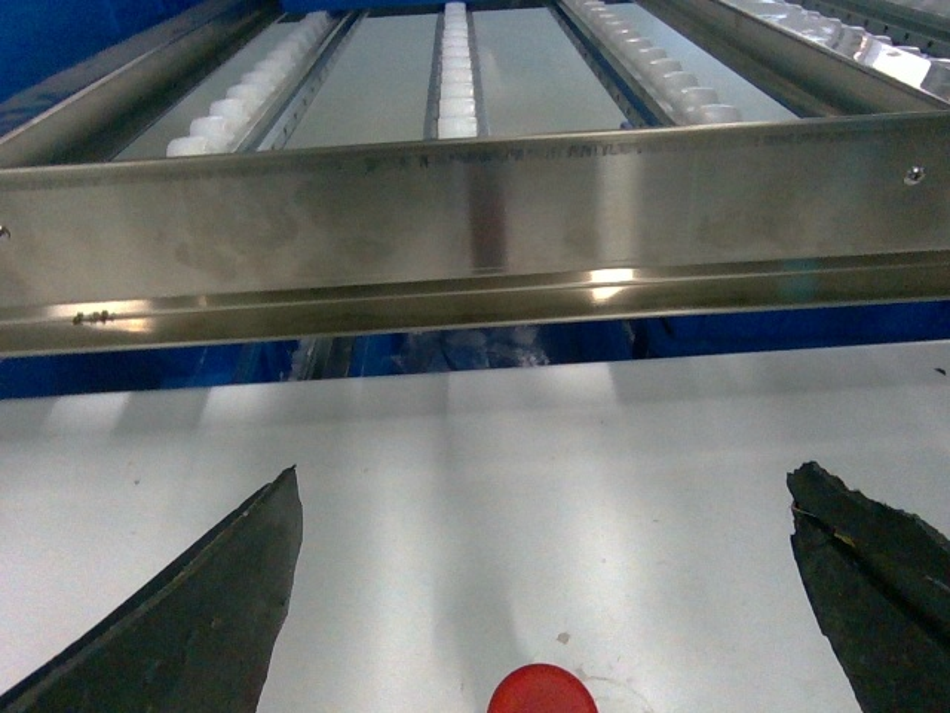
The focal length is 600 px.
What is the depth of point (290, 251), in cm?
27.3
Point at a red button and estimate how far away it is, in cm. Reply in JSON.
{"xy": [541, 692], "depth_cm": 20.5}
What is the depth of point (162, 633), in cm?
6.7
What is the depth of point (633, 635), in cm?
28.4
